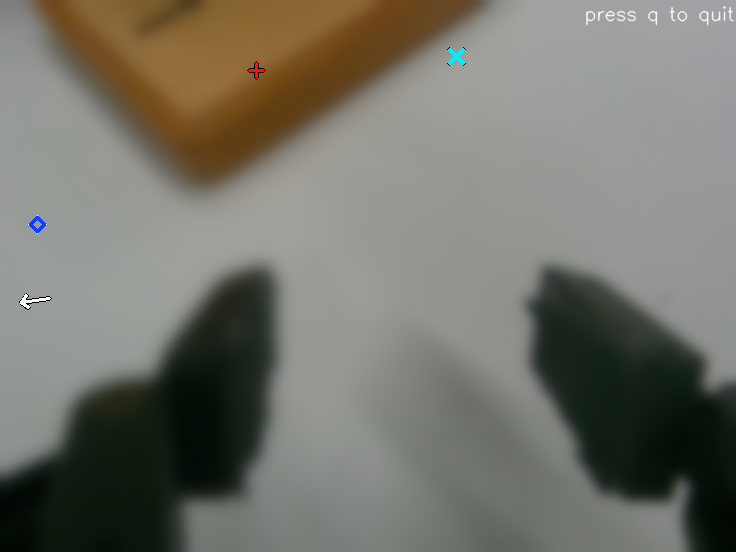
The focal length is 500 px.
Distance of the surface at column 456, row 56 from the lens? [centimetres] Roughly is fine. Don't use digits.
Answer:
Twenty centimetres
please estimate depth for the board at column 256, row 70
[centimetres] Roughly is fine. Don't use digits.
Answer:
Sixteen centimetres
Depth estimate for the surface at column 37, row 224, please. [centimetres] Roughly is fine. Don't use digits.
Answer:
Seventeen centimetres
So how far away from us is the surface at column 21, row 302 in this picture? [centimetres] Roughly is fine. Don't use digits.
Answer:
Fifteen centimetres
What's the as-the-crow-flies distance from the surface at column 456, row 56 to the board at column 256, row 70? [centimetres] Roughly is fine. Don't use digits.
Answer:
Eight centimetres
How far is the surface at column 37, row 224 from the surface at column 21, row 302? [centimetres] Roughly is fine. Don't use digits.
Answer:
Three centimetres
